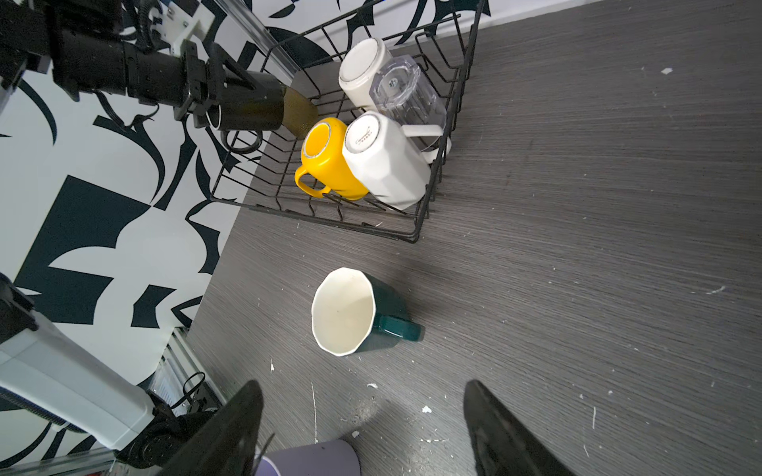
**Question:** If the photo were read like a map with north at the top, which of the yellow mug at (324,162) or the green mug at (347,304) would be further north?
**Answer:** the yellow mug

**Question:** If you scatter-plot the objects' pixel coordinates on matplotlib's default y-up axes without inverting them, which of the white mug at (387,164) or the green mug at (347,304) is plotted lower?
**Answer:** the white mug

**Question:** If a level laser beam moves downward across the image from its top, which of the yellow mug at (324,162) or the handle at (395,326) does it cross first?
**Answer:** the yellow mug

